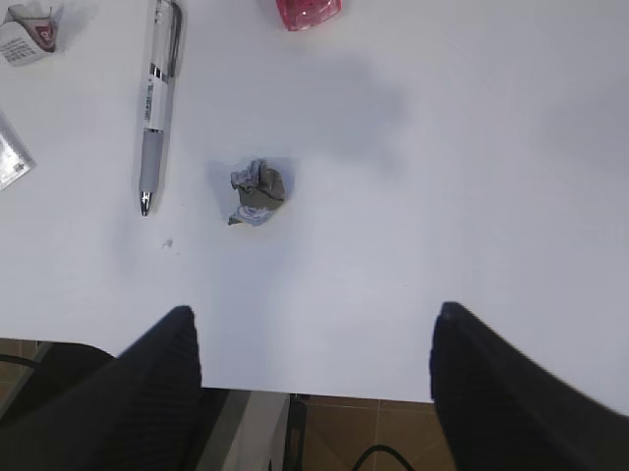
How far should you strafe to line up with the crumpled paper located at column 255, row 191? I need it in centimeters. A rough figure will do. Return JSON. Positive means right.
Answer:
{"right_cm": -3}
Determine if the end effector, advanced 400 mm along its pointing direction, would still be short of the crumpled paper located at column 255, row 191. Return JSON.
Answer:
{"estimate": false}
